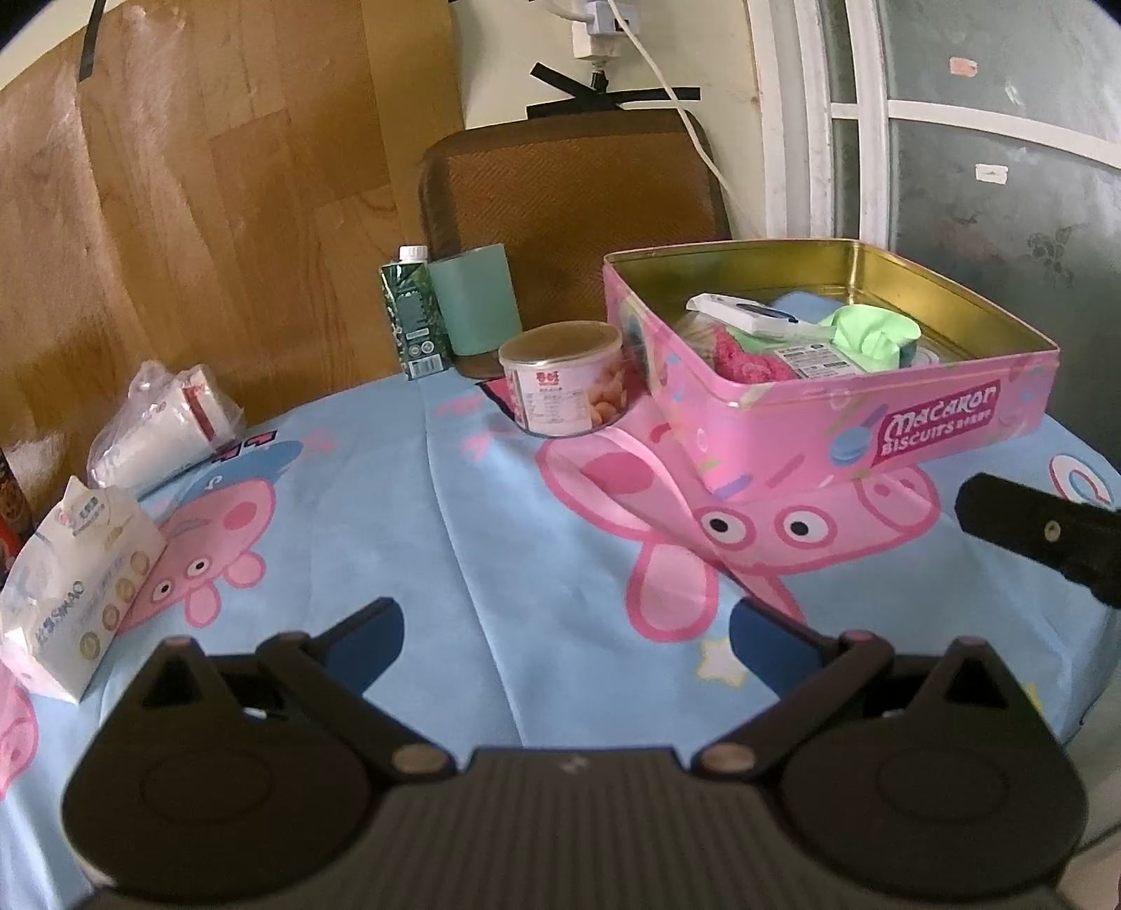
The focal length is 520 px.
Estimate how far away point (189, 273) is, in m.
0.399
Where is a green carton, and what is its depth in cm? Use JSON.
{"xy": [414, 319], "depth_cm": 46.7}
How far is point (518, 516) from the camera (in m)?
0.274
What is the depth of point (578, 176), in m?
0.497
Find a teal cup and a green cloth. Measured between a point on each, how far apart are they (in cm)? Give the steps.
Teal cup: pixel (477, 302), depth ≈ 47.3 cm
Green cloth: pixel (873, 333), depth ≈ 31.7 cm
Difference across the image ≈ 31.2 cm
Depth difference = 47.3 − 31.7 = 15.6 cm
Total distance = √(difference across the image² + depth difference²) = √(31.2² + 15.6²) = 34.9 cm
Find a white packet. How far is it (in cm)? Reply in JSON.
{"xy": [743, 312], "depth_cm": 35.4}
